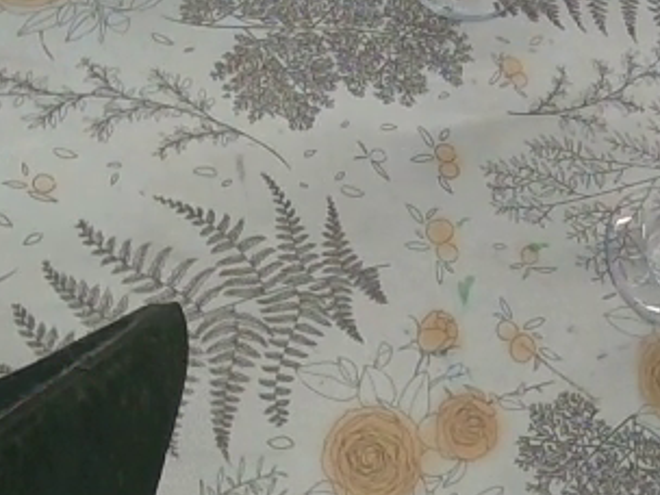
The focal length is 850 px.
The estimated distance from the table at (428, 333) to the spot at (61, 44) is 18.4 centimetres.
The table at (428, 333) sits 34.8 centimetres from the camera.
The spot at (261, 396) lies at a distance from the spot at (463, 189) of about 12.5 centimetres.
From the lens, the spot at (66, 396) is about 10.8 centimetres away.
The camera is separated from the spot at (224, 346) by 32.7 centimetres.
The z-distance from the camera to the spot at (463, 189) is 37.1 centimetres.
